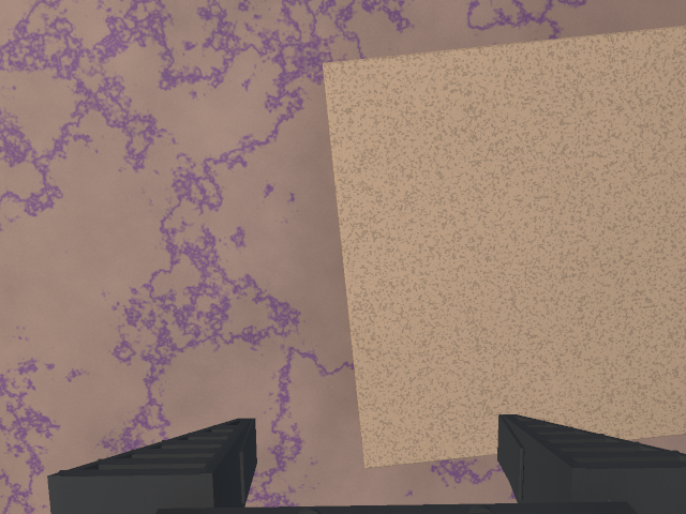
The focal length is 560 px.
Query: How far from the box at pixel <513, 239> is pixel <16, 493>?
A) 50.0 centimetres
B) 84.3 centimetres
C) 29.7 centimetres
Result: C)
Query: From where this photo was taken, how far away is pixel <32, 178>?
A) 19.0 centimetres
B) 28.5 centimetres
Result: B)
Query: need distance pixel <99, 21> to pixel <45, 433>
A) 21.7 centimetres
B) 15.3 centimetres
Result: A)
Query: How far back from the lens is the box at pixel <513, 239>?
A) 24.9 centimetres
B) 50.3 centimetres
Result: A)
